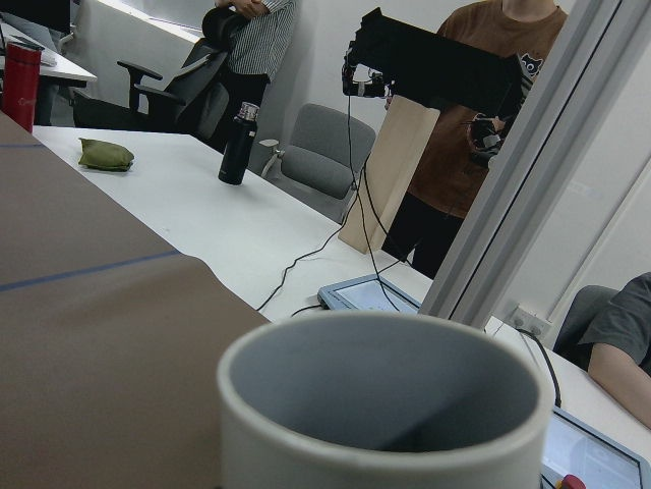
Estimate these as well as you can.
<question>Let me know the depth of the spot at pixel (636, 204). Measure in millimetres.</question>
<answer>1995 mm</answer>
<question>distance from camera to the spot at pixel (130, 210) in millimetres?</question>
<answer>1001 mm</answer>
<question>Which is nearer to the camera, would you say: the spot at pixel (348, 86) or the spot at pixel (411, 333)?</question>
<answer>The spot at pixel (411, 333)</answer>
<question>which of the spot at pixel (284, 409) and the spot at pixel (208, 245) does the camera see from farther away</question>
<answer>The spot at pixel (208, 245)</answer>
<question>Camera-to-spot at pixel (124, 427) range in millimetres?</question>
<answer>413 mm</answer>
